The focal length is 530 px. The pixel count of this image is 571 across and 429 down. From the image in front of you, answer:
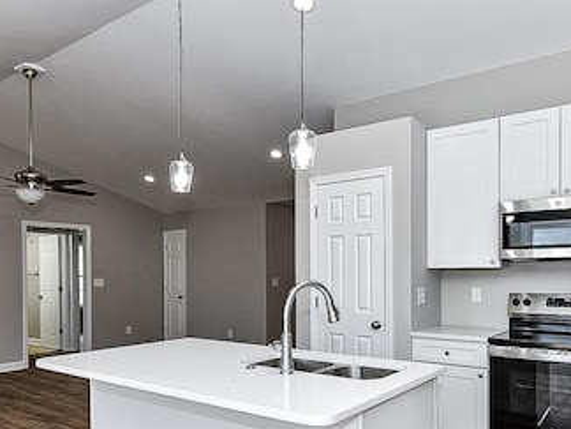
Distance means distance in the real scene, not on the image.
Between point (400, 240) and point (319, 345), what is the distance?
1.15 meters

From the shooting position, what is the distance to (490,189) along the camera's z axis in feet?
12.1

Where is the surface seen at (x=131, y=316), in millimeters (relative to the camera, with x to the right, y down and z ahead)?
(-2584, 1738, 8636)

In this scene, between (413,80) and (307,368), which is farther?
(413,80)

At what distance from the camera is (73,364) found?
2407 mm

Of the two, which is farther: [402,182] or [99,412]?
[402,182]

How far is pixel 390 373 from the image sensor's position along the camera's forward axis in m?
2.27

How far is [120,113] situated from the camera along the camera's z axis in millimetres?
5981

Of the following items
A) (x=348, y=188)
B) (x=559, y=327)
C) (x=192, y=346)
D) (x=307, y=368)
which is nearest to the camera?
(x=307, y=368)

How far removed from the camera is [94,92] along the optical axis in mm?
5652

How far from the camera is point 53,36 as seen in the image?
426 centimetres

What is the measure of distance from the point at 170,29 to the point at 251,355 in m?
2.87

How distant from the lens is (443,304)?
411 cm

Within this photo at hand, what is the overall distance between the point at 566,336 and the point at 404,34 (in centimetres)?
231

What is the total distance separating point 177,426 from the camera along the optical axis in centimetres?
232

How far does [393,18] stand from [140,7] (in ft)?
6.11

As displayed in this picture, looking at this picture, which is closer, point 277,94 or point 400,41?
point 400,41

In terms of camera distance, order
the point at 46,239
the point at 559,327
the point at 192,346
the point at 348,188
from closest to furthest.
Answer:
the point at 192,346, the point at 559,327, the point at 348,188, the point at 46,239

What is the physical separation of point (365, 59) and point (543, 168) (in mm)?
1523

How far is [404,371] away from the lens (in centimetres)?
222

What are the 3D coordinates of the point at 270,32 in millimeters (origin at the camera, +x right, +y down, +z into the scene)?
(-114, -1325, 4127)

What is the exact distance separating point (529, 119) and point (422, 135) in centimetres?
74

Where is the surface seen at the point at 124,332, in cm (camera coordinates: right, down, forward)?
(-268, 198, 852)
